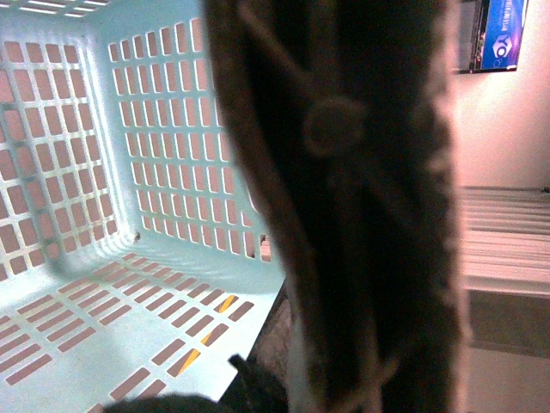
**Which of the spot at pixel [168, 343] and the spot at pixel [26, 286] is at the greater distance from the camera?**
the spot at pixel [26, 286]

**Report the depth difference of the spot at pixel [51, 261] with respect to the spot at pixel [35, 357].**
~2.6 in

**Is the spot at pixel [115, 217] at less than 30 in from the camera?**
yep

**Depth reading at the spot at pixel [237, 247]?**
~12.1 in

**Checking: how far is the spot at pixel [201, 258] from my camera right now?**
~12.6 in

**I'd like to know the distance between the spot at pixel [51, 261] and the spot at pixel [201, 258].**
~5.1 in

